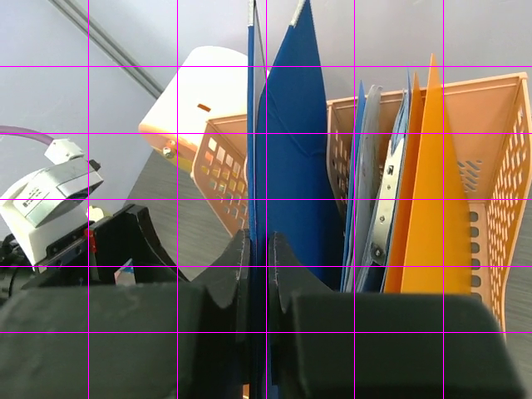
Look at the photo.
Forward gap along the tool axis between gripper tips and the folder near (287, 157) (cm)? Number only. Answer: 5.1
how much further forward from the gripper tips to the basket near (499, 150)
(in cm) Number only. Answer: 19.7
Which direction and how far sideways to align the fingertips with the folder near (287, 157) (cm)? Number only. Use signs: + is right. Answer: 1.4
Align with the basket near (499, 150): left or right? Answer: right
